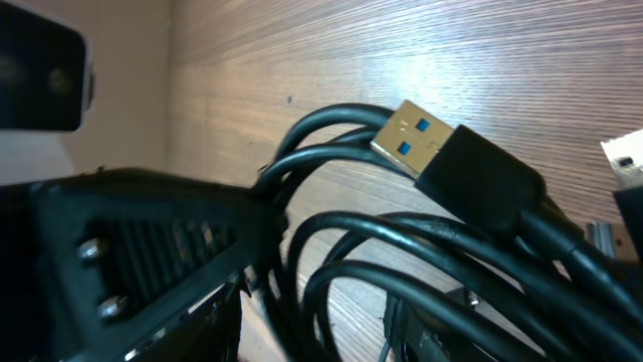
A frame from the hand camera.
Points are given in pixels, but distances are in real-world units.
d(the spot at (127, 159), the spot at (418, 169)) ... 80 cm
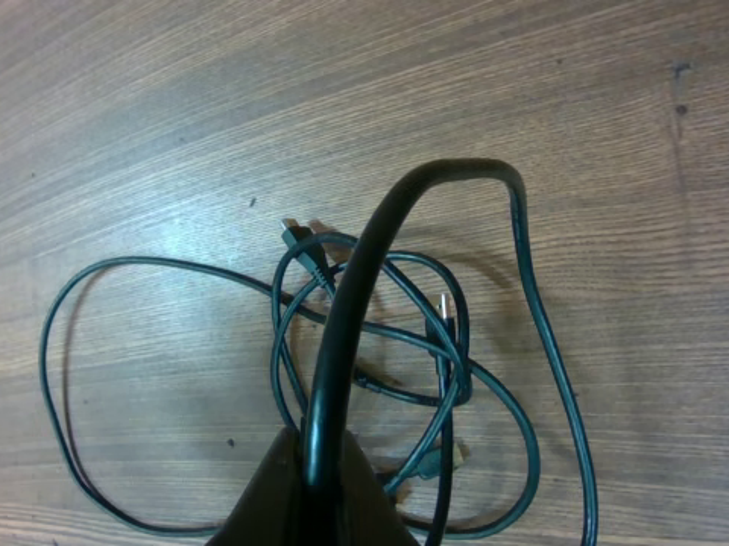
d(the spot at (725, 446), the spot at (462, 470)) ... 12 cm
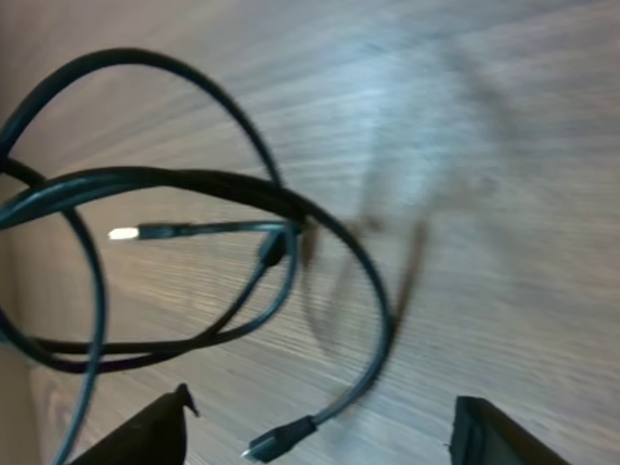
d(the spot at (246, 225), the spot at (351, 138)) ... 10 cm
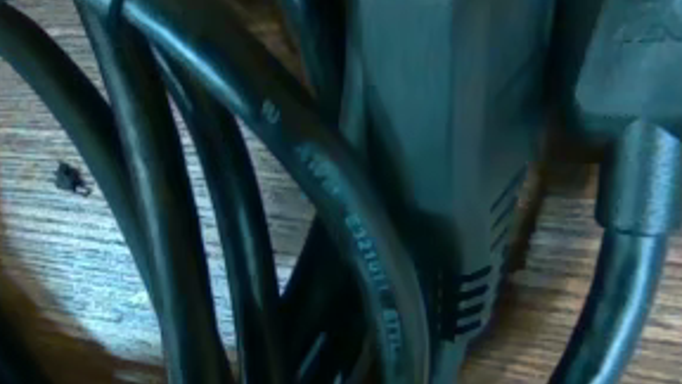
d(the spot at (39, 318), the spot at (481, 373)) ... 8 cm
